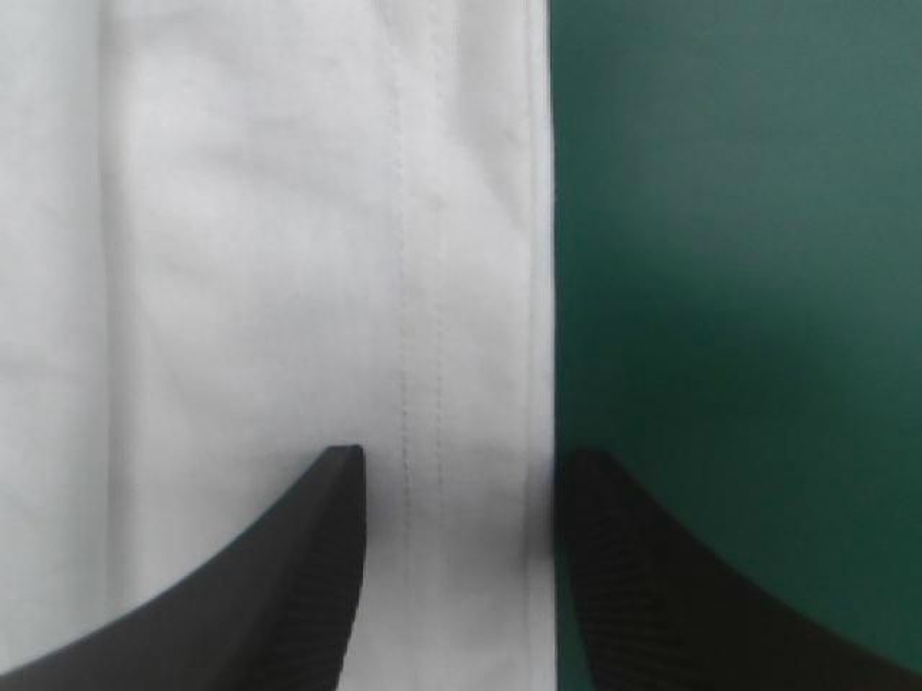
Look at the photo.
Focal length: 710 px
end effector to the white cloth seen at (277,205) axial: 0.3 inches
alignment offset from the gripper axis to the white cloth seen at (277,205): left 1.2 inches; up 2.0 inches
